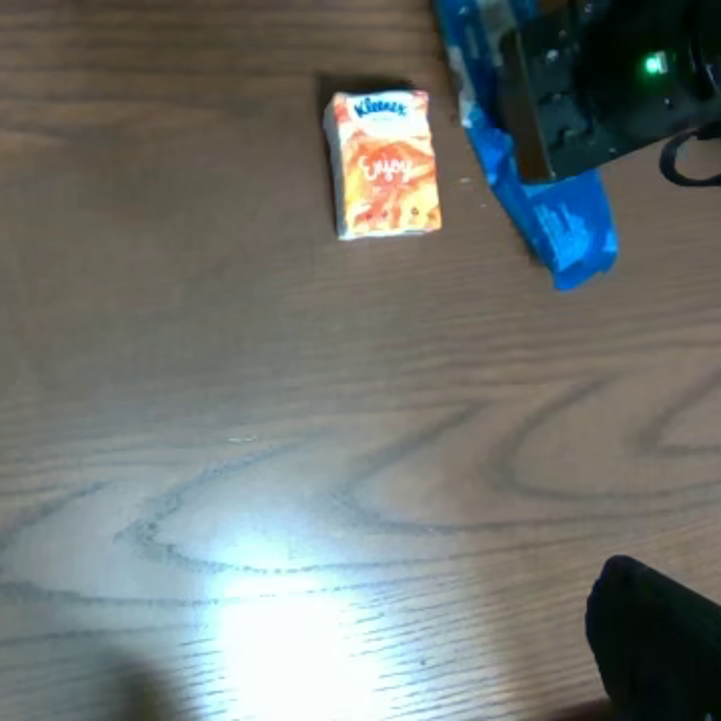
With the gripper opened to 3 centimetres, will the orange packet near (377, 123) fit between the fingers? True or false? false
